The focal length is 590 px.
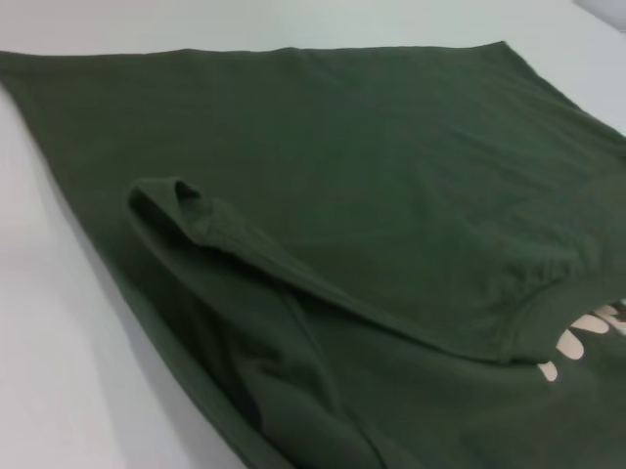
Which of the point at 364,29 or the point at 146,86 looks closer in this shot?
the point at 146,86

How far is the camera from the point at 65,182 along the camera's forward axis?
12.68 inches

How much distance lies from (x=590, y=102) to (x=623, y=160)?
0.12 metres

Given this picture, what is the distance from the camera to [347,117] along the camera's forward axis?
0.46 m

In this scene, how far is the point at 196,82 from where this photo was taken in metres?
0.44

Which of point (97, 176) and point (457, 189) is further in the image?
point (457, 189)

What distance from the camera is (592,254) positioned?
396 millimetres

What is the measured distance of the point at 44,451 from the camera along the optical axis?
0.22 meters

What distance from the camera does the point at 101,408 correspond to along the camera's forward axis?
0.23 metres

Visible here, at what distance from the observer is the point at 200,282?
11.33 inches

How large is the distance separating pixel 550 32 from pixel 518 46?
0.332 ft

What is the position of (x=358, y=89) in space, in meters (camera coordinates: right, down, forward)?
(0.043, -0.124, 0.496)

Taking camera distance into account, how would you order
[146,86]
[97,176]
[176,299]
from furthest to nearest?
[146,86] > [97,176] > [176,299]

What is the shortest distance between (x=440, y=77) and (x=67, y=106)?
0.33m

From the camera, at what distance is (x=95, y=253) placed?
0.952 ft

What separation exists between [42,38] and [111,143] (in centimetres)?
12.9

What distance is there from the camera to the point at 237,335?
27.4 cm

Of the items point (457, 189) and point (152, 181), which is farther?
point (457, 189)

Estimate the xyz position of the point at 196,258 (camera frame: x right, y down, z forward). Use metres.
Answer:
(-0.055, 0.010, 0.299)

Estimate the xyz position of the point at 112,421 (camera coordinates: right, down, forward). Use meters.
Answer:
(-0.074, 0.070, 0.229)

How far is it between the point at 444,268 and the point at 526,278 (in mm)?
52

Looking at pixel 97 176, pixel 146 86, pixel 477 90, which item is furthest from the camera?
pixel 477 90

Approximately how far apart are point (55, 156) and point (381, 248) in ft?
0.63
